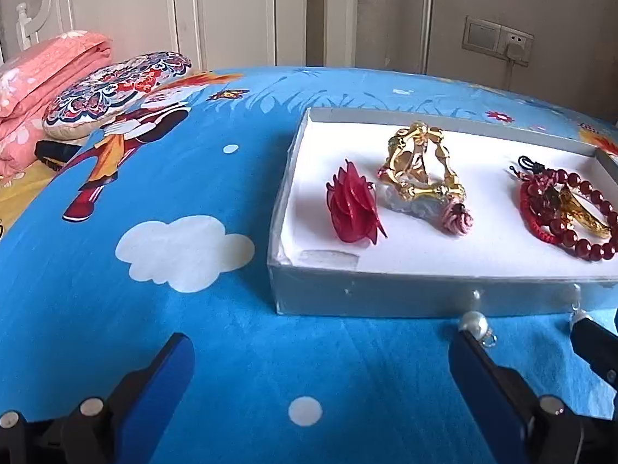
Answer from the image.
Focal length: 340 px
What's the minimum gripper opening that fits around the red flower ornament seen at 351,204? ~2.3 centimetres
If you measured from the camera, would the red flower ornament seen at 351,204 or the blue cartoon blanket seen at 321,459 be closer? the blue cartoon blanket
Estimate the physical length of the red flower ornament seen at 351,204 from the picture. ~3.7 centimetres
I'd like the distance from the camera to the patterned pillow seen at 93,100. ~50.8 centimetres
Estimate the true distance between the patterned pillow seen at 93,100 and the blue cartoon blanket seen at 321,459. ~70.5 centimetres
